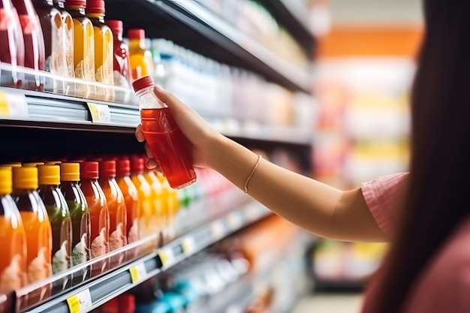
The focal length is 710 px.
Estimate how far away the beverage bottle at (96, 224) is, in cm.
177.1
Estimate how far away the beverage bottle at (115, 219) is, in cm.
188.2
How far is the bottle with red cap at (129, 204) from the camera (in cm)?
200.0
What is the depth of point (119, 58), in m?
1.943
